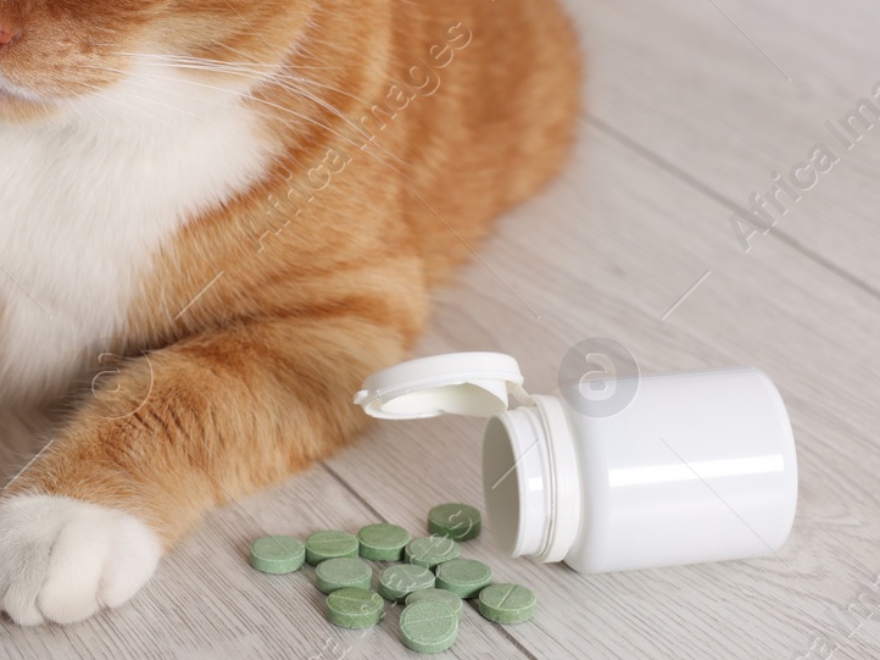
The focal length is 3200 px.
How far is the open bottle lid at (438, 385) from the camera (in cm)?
75.8
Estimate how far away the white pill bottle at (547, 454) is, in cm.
74.6
